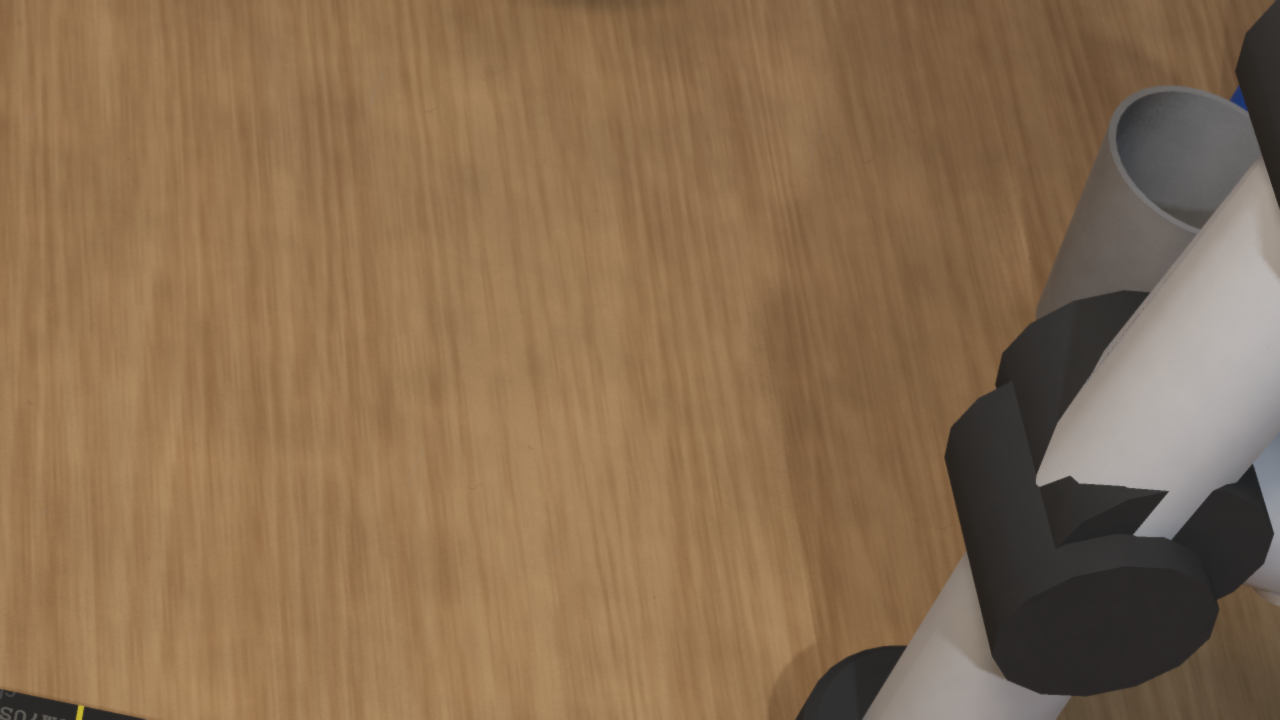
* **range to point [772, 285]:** 4.8 ft
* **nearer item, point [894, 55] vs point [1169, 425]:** point [1169, 425]
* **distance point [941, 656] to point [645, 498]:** 0.6 ft
